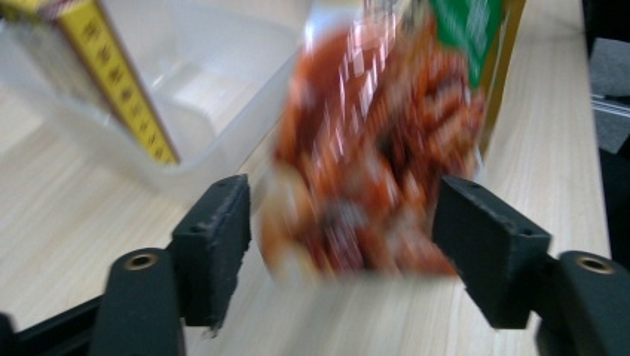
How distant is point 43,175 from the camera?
23.9 cm

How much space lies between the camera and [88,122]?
15.7 centimetres

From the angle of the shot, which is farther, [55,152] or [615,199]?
[615,199]

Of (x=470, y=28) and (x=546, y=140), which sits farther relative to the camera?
(x=546, y=140)

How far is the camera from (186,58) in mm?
315

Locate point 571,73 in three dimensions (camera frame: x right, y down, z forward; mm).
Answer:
(241, -99, 301)

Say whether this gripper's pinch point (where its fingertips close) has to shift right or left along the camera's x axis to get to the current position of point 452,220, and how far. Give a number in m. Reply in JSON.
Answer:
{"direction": "right", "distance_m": 0.029}

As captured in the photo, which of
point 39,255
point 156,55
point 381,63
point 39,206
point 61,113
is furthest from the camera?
point 156,55

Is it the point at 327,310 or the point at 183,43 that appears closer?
the point at 327,310

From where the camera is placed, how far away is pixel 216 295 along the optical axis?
73 mm

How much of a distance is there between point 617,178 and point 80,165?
0.479m

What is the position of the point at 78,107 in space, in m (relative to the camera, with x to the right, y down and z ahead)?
(-0.111, -0.033, 0.149)

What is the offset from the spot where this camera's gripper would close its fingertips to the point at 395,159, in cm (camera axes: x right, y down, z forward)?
(2.5, -1.6, 2.6)

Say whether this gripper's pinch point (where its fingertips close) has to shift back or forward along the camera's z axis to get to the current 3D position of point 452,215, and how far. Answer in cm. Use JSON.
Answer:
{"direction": "back", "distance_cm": 2.3}

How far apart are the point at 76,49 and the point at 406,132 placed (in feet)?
0.498

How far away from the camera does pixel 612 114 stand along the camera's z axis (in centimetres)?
105.9

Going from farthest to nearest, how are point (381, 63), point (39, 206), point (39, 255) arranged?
point (39, 206) → point (39, 255) → point (381, 63)

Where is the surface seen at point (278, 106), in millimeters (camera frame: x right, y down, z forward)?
(-29, -57, 255)

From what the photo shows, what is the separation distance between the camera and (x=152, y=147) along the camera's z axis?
0.655 feet

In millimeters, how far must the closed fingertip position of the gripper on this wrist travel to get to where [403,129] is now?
47

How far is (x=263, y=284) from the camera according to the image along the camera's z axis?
190mm

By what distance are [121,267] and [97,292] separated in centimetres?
15.9

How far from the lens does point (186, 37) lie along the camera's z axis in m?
0.295

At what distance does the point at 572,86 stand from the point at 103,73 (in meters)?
0.364

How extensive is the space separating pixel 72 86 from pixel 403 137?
0.174 m

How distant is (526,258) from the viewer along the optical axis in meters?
0.067

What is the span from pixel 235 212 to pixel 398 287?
0.443 feet
